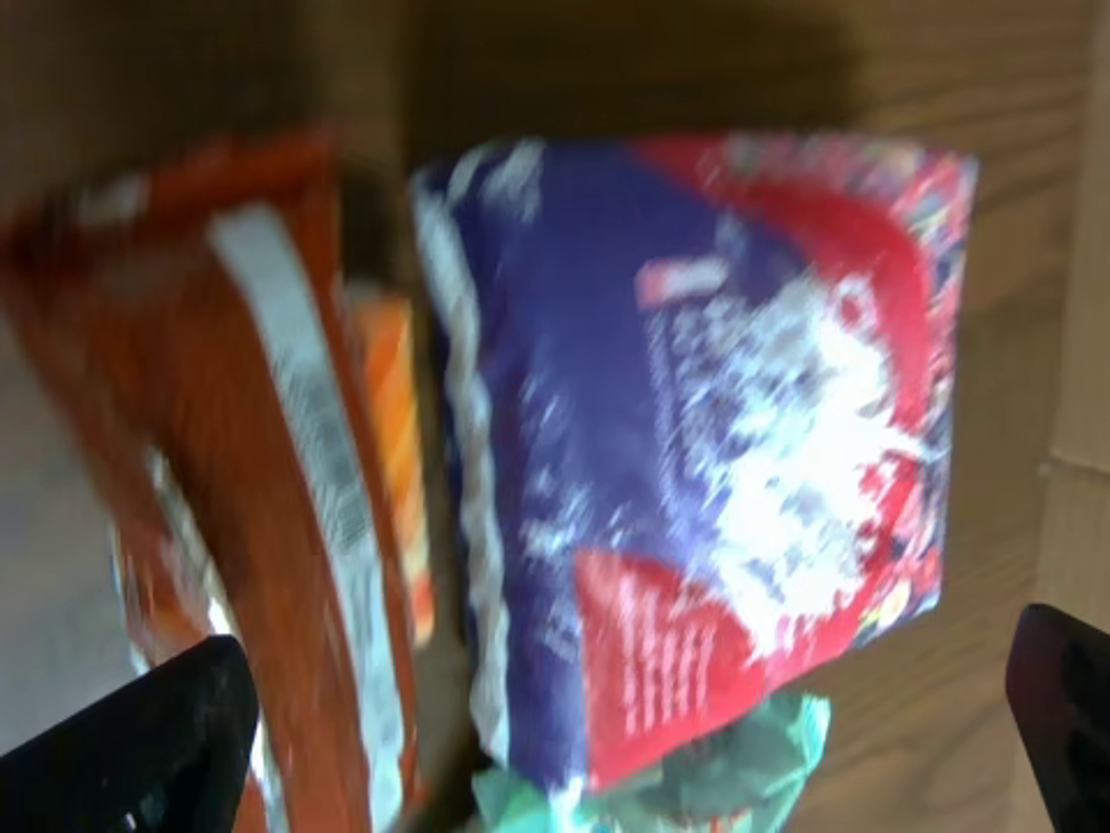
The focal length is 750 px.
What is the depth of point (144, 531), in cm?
10.5
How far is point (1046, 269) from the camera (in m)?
0.294
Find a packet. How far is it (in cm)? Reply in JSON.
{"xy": [697, 285], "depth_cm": 13.5}
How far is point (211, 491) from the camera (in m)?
0.104
